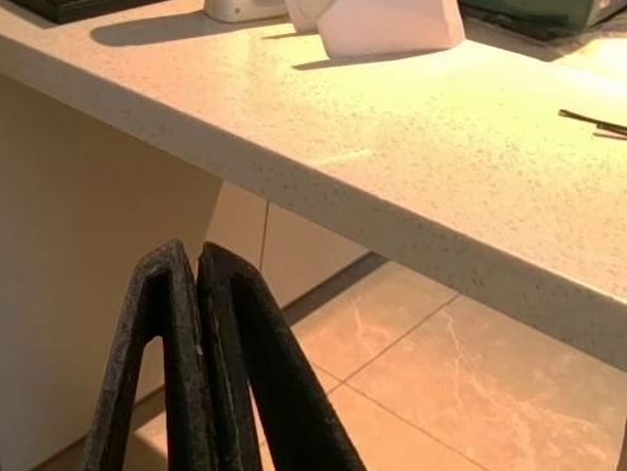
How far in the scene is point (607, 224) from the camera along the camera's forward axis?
22.48 inches

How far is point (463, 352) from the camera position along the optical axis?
1.777m

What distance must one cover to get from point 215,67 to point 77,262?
0.520 meters

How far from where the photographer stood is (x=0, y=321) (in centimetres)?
106.3

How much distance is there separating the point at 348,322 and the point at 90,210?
80.9 centimetres

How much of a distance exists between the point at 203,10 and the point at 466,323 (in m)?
1.164

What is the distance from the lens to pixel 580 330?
1.701 feet

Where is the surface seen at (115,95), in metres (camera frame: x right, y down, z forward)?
(-0.168, -0.119, 0.683)

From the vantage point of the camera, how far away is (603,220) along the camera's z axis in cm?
57.4

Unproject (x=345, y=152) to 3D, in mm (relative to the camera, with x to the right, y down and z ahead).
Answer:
(18, -59, 615)

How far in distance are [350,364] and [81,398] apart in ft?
2.009

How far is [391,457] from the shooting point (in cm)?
151.9

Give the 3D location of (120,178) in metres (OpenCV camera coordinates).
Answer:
(-0.275, -0.082, 1.147)

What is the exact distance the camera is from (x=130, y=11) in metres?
0.829

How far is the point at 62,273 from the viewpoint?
3.707 feet

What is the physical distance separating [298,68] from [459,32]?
168 millimetres

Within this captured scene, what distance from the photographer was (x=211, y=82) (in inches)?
27.39

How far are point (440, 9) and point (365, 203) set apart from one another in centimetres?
28.3
